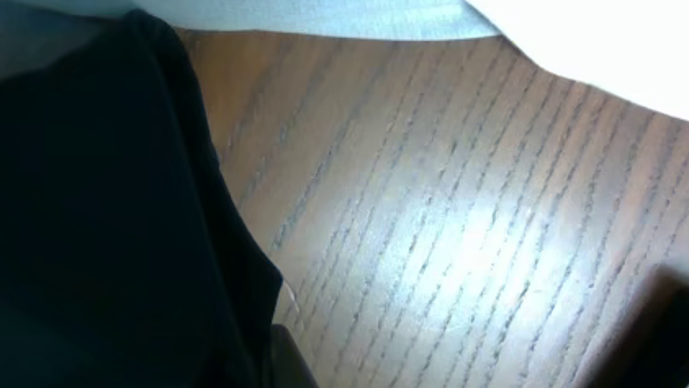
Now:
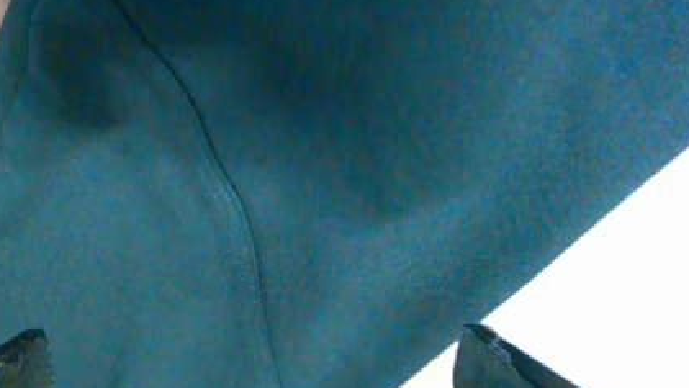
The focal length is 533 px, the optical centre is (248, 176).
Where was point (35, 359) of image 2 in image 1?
on the gripper
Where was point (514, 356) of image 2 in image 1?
on the gripper
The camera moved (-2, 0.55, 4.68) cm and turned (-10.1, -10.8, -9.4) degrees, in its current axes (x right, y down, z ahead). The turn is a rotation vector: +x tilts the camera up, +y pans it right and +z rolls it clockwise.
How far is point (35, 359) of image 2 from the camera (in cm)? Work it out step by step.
In image 1: it moves with the camera, so can't triangulate
Depth by eye ~ 9.2 cm
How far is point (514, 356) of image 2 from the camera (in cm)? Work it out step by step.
In image 1: it moves with the camera, so can't triangulate
Depth by eye ~ 8.0 cm
